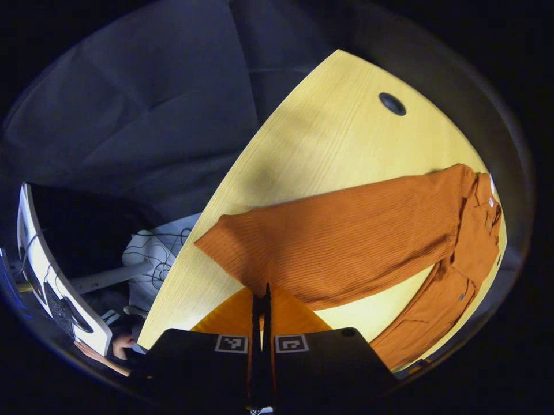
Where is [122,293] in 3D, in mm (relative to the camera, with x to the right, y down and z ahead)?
(-903, 583, 687)

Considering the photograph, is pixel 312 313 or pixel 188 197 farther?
pixel 188 197

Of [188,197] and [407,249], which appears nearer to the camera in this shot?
[407,249]

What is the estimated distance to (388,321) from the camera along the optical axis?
18.2cm

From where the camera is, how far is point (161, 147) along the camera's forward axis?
1.494 feet

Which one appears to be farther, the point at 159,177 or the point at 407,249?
the point at 159,177

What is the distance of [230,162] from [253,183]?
60.2 centimetres

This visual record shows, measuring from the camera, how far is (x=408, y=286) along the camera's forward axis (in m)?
0.187

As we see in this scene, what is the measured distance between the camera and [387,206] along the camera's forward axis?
7.28 inches

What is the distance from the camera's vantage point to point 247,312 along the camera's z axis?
97 mm

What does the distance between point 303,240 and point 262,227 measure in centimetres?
4.1

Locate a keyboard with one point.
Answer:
(59, 309)

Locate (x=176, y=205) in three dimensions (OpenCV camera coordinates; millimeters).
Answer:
(-496, -13, 822)

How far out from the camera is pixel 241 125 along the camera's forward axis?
0.539 meters

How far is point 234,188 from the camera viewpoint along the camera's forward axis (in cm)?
17.7

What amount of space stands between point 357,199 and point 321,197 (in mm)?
41

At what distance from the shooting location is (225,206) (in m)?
0.174

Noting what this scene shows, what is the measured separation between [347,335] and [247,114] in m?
0.598
